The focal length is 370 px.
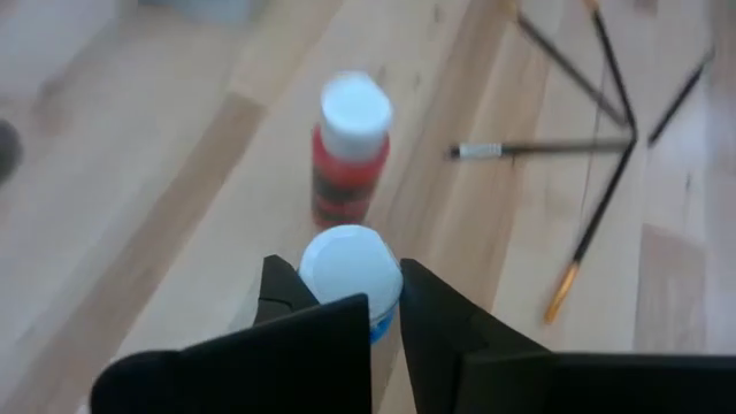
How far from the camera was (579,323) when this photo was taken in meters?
0.219

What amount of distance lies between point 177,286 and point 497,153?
0.215 meters

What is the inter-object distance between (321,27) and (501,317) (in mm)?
242

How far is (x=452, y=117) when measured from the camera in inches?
10.49

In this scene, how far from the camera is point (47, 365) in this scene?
175mm

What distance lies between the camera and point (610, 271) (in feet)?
0.771

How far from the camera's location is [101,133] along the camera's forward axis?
224 mm

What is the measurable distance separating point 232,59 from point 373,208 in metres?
0.147

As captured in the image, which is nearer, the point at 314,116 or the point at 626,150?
the point at 314,116

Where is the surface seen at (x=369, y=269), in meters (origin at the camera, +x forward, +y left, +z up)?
(0.090, 0.000, -0.014)

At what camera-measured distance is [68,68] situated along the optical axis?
239mm

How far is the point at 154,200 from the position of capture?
0.213 m

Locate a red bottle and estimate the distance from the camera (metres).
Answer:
[346, 173], 0.155 metres

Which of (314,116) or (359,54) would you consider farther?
(359,54)

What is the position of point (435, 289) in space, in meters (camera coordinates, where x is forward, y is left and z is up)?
(0.080, -0.014, -0.017)

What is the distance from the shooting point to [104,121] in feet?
0.747

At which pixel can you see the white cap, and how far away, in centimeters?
(351, 263), 9.1 centimeters

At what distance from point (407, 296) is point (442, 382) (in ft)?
0.079

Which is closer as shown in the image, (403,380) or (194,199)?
(403,380)
